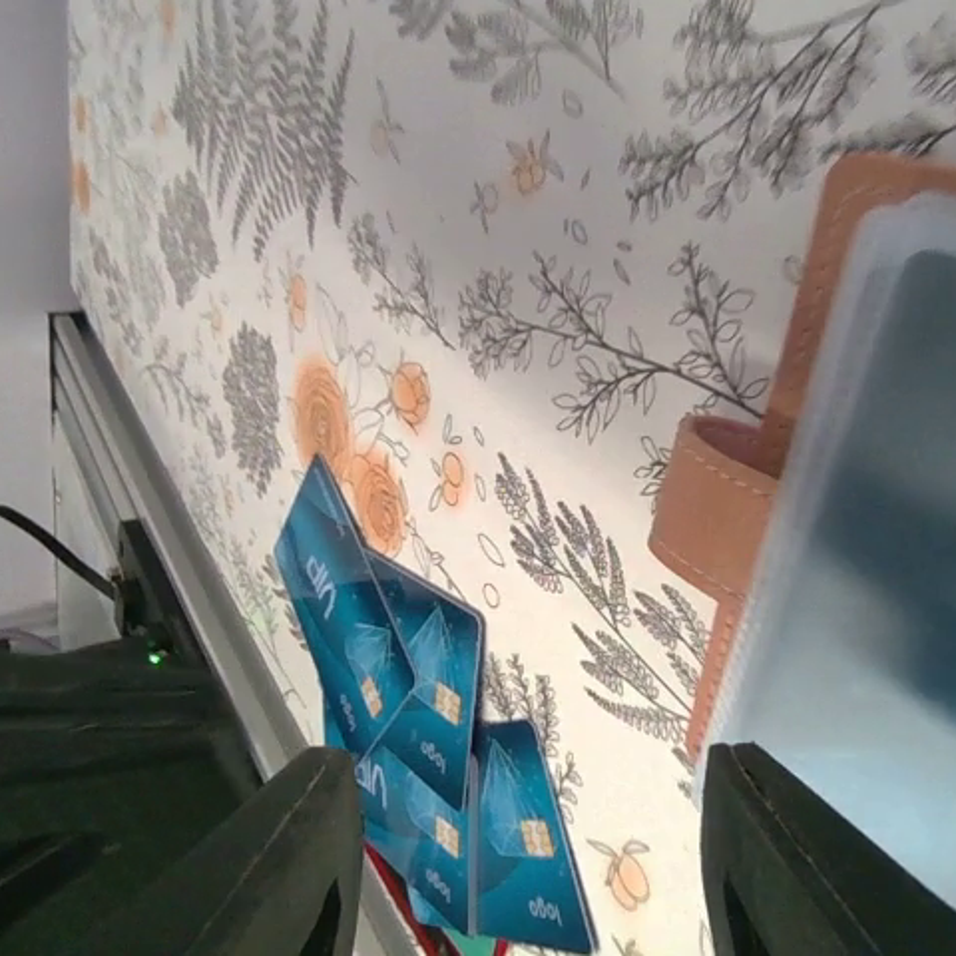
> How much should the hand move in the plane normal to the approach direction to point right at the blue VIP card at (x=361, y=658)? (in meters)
left: 0.055 m, then down: 0.085 m
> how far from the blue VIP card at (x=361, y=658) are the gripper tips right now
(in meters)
0.170 m
